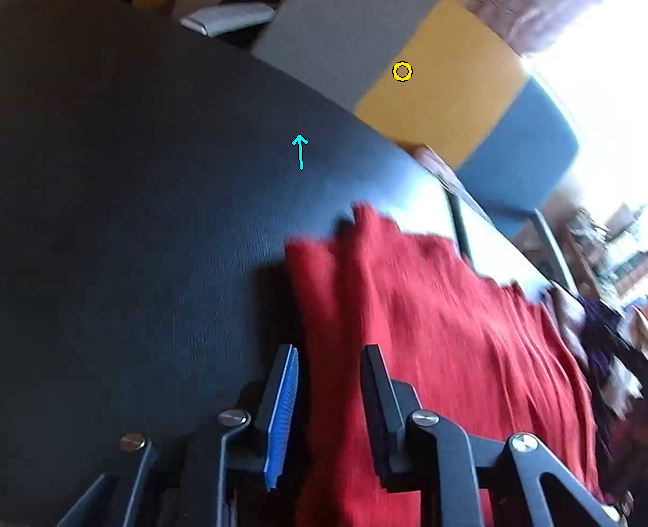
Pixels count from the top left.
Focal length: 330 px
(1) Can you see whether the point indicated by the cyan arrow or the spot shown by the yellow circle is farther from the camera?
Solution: the spot shown by the yellow circle
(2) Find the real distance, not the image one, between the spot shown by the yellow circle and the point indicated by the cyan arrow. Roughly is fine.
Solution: 720 millimetres
